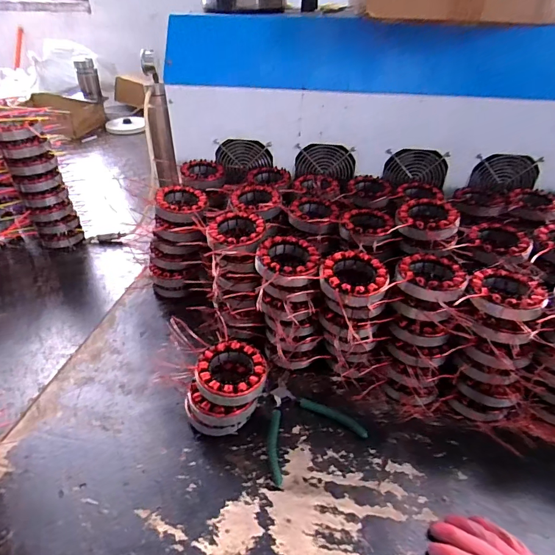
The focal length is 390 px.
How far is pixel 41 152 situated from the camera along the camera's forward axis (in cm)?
73.3

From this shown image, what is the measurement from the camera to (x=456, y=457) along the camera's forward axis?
0.497m

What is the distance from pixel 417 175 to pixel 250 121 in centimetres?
33.0

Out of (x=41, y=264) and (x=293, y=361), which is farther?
(x=41, y=264)

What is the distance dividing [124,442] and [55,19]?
222.6 cm

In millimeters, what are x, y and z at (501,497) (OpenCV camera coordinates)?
(258, 255, 454)

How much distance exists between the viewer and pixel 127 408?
0.544 m

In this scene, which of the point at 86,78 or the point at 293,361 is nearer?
the point at 293,361

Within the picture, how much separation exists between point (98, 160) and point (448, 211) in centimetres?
114.3

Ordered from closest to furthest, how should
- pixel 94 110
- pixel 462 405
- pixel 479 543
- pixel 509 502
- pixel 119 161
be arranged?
pixel 479 543 → pixel 509 502 → pixel 462 405 → pixel 119 161 → pixel 94 110

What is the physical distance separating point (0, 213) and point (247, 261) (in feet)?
1.986

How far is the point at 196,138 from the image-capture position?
2.533 ft

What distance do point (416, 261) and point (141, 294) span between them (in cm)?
48.6

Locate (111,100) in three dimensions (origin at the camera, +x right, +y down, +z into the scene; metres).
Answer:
(-0.712, -0.756, 1.683)

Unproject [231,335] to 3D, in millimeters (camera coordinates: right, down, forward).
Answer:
(-74, 92, 628)

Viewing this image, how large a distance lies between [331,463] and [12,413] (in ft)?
1.391

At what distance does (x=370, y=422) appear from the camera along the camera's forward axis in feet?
1.746

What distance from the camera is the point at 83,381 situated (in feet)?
1.869

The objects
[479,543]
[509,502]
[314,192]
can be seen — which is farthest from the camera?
[314,192]

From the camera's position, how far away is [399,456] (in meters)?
0.497

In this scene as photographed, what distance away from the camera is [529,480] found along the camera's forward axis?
1.535 ft

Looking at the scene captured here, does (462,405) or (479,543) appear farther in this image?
(462,405)

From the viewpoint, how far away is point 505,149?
0.707 meters
